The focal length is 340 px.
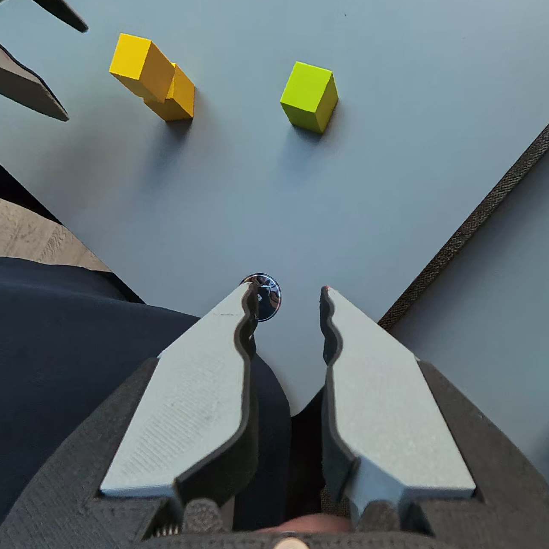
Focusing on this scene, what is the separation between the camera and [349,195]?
0.238 metres

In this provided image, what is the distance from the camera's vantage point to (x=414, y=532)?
0.181 ft

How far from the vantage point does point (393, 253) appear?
0.732 feet

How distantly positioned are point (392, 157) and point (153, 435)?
22.0 cm

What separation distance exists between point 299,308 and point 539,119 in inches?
7.04

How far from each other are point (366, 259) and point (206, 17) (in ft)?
0.720

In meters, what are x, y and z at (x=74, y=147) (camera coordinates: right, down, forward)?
(-0.168, -0.103, 0.321)

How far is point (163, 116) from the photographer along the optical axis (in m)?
0.286

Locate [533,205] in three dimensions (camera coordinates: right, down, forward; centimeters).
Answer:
(19.2, -4.8, 25.5)

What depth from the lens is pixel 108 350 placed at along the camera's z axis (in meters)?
0.197

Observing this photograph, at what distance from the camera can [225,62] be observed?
11.09 inches

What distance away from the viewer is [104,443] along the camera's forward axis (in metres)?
0.068

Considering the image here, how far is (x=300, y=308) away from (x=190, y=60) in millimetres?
208

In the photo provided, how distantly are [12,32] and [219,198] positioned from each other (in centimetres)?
26.5

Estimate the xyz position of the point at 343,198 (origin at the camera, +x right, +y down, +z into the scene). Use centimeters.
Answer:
(4.7, -4.8, 23.9)

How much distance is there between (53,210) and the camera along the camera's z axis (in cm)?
32.3

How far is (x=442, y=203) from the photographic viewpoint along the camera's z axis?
21.7cm
